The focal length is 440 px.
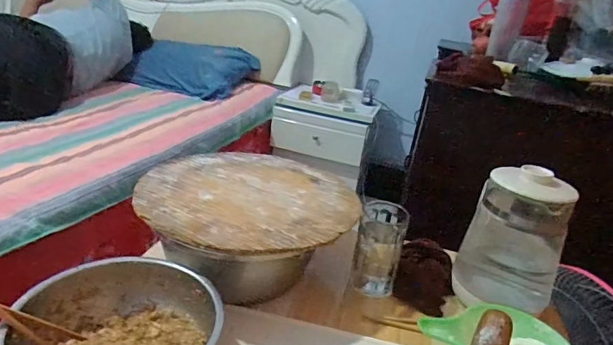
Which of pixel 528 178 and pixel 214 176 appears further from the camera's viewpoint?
pixel 214 176

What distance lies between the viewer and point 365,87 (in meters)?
2.11

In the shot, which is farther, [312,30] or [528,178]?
[312,30]

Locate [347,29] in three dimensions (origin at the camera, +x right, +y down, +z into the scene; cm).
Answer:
(21.0, -73.9, 225.7)

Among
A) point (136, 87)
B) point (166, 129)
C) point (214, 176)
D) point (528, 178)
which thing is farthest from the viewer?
point (136, 87)

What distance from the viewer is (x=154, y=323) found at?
576 millimetres

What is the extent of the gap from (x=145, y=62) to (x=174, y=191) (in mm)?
1477

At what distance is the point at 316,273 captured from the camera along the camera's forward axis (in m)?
0.76

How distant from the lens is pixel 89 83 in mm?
1701

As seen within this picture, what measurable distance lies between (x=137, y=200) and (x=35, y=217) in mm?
405

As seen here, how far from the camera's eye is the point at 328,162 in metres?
2.02

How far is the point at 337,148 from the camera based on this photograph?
1.97 meters

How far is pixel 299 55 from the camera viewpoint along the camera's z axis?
2.27 m

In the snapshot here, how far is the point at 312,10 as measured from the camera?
2244mm

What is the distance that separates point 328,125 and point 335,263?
121.7cm

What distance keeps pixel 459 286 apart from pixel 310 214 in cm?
28.6

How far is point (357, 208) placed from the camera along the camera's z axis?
2.420 feet

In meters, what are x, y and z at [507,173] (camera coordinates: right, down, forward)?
(0.308, 0.002, 0.668)

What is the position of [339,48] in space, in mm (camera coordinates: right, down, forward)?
(171, -642, 2270)

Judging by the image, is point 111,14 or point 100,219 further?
point 111,14

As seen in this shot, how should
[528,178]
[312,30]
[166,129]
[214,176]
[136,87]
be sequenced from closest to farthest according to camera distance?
[528,178] < [214,176] < [166,129] < [136,87] < [312,30]

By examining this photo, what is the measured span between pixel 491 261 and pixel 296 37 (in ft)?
5.67

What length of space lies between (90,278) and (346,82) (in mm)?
1864
